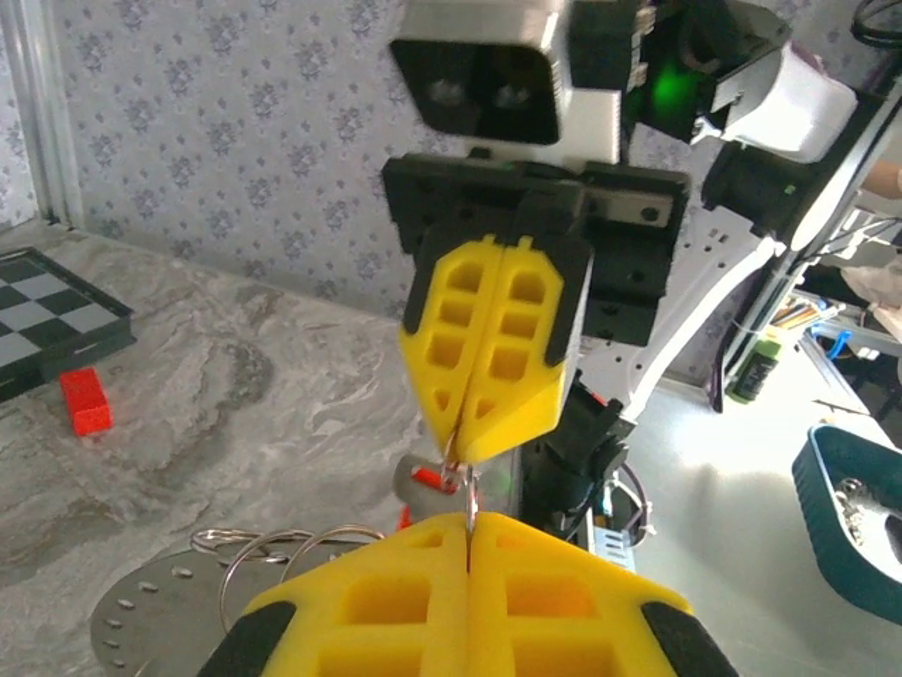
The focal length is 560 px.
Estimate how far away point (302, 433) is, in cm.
57.7
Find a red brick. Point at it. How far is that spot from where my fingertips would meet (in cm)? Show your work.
Where the fingertips would meet: at (465, 547), depth ≈ 9.3 cm
Red brick: at (85, 399), depth ≈ 50.8 cm
Forward = object depth - fingertip depth = 50.8 - 9.3 = 41.5 cm
Right of the fingertips ≈ -34.7 cm
Down from the fingertips ≈ 2.1 cm
Distance = sqrt(forward^2 + right^2 + down^2) = sqrt(41.5^2 + (-34.7)^2 + 2.1^2) = 54.1 cm
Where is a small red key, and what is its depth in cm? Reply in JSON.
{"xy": [424, 481], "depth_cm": 16.8}
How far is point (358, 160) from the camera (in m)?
0.76
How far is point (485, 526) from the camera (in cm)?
8.3
